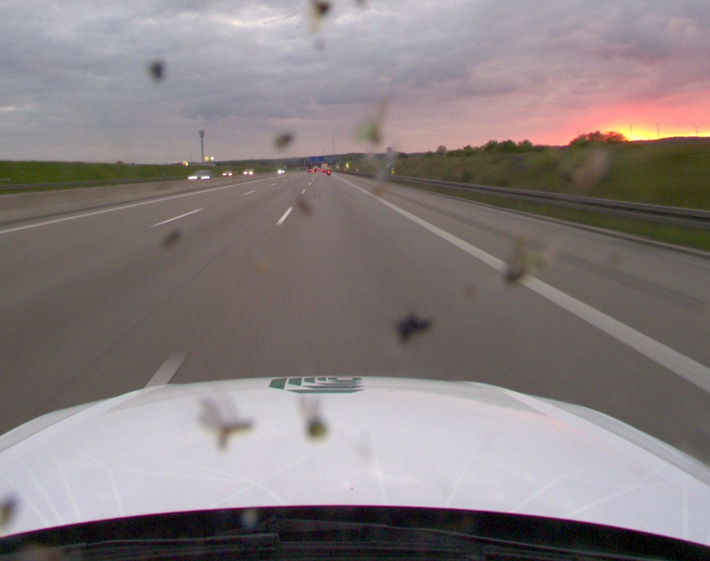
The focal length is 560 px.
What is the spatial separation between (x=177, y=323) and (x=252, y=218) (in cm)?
1143

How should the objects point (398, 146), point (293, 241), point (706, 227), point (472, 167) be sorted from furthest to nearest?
point (398, 146) → point (472, 167) → point (293, 241) → point (706, 227)

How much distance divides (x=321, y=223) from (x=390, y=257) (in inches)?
234

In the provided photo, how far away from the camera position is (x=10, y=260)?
939cm

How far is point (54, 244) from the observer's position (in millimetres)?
11343

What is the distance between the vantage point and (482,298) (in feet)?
21.6

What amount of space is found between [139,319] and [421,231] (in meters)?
8.28

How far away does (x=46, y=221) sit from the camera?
1640 cm

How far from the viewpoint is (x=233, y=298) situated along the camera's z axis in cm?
657

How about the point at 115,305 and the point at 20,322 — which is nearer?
the point at 20,322

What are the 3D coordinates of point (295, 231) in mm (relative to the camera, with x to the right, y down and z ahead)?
(-1422, -1134, 13151)

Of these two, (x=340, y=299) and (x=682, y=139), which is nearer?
(x=340, y=299)

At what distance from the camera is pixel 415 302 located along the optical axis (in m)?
6.46

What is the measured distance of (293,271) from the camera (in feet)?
27.0

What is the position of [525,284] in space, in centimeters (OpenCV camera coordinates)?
(205, 1, 727)

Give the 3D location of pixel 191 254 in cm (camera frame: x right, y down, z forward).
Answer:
(-291, -46, 985)

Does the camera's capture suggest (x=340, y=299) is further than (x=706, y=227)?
No

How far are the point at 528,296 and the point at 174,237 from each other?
26.9 feet

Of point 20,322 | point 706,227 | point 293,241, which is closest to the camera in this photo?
point 20,322

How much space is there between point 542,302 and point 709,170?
10.9 meters

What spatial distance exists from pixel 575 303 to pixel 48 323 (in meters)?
5.42

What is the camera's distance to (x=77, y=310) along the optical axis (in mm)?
6037

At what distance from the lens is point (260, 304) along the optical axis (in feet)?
20.8
